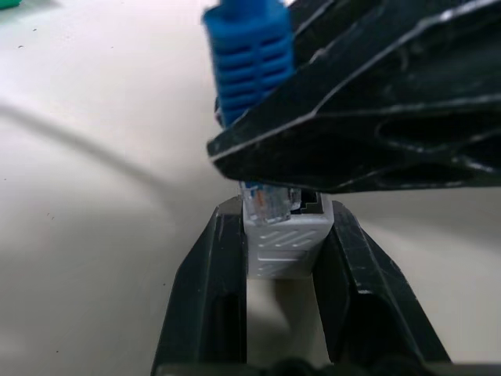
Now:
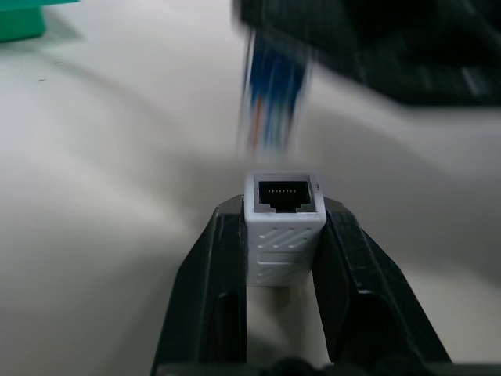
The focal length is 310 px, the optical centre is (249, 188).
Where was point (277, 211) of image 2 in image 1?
moved
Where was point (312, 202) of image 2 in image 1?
on the gripper
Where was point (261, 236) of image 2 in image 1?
moved
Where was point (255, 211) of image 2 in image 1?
moved
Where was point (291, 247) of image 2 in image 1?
moved
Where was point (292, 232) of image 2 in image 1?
moved
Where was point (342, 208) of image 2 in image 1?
on the gripper
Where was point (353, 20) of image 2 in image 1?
on the gripper
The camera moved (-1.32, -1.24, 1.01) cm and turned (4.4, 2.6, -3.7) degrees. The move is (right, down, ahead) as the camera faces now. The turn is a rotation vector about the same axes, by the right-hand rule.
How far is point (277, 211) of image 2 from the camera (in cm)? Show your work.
Match in image 1: it moved, so can't triangulate
Estimated depth ≈ 8.0 cm
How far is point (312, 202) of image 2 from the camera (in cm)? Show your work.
Match in image 1: it moves with the camera, so can't triangulate
Estimated depth ≈ 8.0 cm
